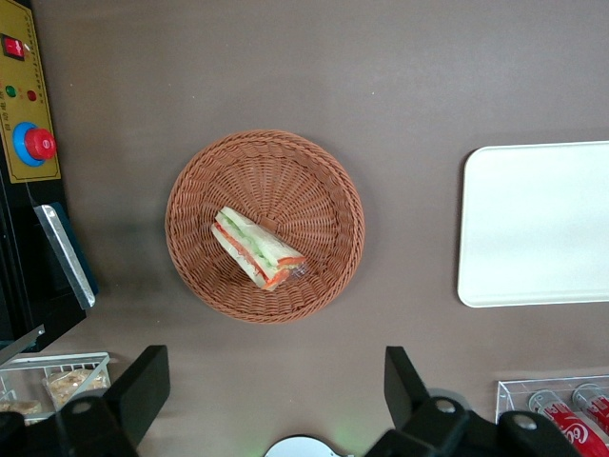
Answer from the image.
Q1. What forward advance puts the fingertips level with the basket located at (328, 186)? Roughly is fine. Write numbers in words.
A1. sixteen inches

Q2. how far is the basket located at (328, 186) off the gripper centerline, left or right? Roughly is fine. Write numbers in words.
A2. two inches to the right

